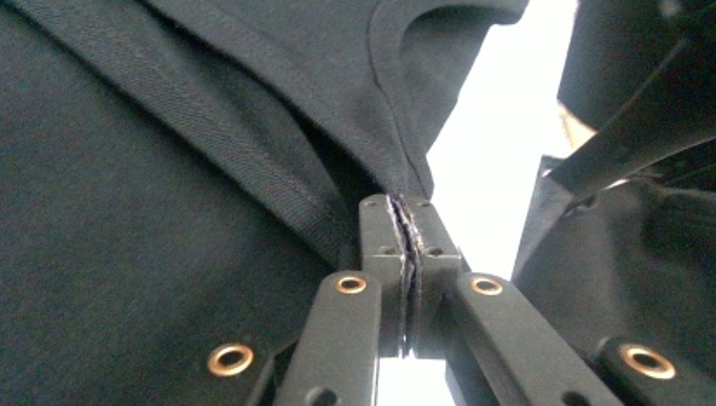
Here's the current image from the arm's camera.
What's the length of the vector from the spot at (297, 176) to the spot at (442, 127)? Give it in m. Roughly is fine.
0.10 m.
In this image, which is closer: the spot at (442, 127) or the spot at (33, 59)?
The spot at (33, 59).
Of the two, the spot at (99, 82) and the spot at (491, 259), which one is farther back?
The spot at (491, 259).
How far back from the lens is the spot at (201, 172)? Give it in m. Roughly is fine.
0.12 m.
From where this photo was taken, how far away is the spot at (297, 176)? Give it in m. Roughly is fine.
0.11 m.
